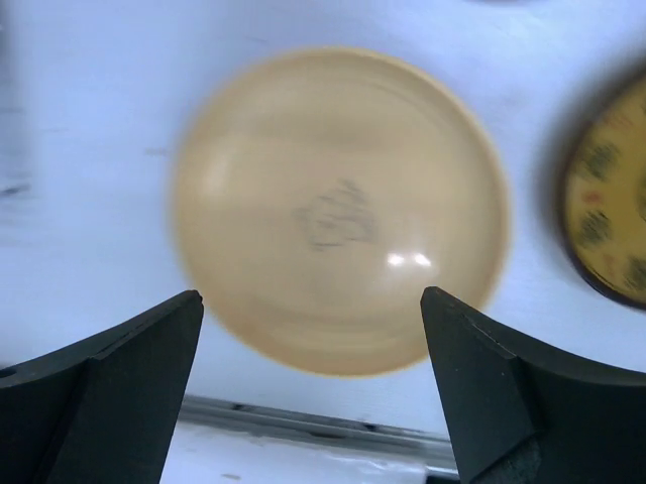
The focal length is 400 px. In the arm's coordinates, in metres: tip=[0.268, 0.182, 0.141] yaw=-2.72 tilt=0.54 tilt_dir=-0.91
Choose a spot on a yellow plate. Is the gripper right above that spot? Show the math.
Yellow plate: pixel (338, 207)
Going straight down, the gripper lands at: (342, 213)
Error right in the image: about -0.002 m
Error up in the image: about 0.004 m
Image right, in the arm's axes = (cos(yaw), sin(yaw)) = (cos(-2.72), sin(-2.72)) = (-0.912, -0.409)
Image up, in the arm's axes = (-sin(yaw), cos(yaw)) = (0.409, -0.912)
Move = error right * image right + error up * image up = -0.002 * (-0.912, -0.409) + 0.004 * (0.409, -0.912) = (0.003, -0.003) m
Target = tip + move = (0.268, 0.182) + (0.003, -0.003) = (0.271, 0.179) m
Distance to move = sqrt(0.003^2 + (-0.003)^2) = 0.004 m
Lined up (within 0.02 m)? 0.004 < 0.02, so yes
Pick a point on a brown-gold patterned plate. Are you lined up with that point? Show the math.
Brown-gold patterned plate: pixel (611, 202)
Going straight down, the gripper lands at: (342, 213)
Error right in the image: about 0.156 m
Error up in the image: about 0.013 m
Image right, in the arm's axes = (cos(yaw), sin(yaw)) = (cos(-2.72), sin(-2.72)) = (-0.912, -0.409)
Image up, in the arm's axes = (-sin(yaw), cos(yaw)) = (0.409, -0.912)
Move = error right * image right + error up * image up = 0.156 * (-0.912, -0.409) + 0.013 * (0.409, -0.912) = (-0.137, -0.076) m
Target = tip + move = (0.268, 0.182) + (-0.137, -0.076) = (0.131, 0.106) m
Distance to move = sqrt((-0.137)^2 + (-0.076)^2) = 0.157 m
Lined up (within 0.02 m)? 0.157 >= 0.02, so no
